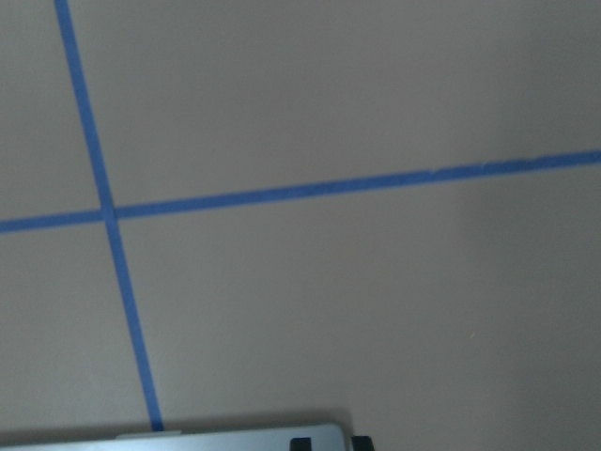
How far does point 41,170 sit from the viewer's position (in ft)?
1.03

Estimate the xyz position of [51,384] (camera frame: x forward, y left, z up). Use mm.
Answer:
(347, 199, -125)

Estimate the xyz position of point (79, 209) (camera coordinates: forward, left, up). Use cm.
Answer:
(31.8, 16.1, 1.3)

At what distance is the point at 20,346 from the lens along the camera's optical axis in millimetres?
343

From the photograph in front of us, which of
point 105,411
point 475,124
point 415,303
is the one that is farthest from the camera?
point 105,411

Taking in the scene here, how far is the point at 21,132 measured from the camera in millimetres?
311

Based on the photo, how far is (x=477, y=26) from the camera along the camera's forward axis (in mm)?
276

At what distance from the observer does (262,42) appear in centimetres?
28.8

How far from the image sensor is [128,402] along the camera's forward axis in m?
0.34

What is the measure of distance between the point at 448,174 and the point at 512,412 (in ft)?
0.60

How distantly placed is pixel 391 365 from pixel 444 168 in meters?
0.15

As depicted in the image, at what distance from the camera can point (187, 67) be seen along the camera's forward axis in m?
0.29

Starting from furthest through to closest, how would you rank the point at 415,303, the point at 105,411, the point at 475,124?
1. the point at 105,411
2. the point at 415,303
3. the point at 475,124

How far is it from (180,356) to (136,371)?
0.04 m

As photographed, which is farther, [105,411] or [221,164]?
[105,411]

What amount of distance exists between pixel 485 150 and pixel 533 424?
0.20m

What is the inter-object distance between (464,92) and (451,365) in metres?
0.19

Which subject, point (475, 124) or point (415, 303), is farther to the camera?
point (415, 303)

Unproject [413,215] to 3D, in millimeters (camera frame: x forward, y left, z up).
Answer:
(301, -78, 9)

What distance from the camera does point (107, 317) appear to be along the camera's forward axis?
1.091 ft

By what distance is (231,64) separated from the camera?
29.2 centimetres
